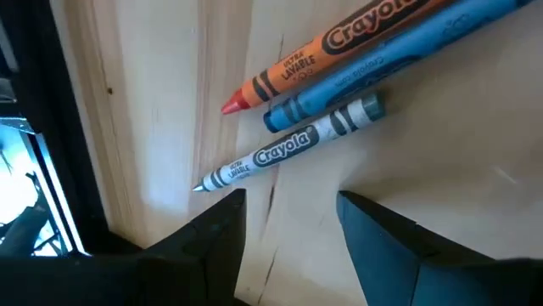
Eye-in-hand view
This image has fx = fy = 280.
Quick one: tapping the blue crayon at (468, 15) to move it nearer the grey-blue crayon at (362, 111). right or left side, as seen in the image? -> Right
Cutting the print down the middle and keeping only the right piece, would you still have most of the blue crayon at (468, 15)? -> Yes
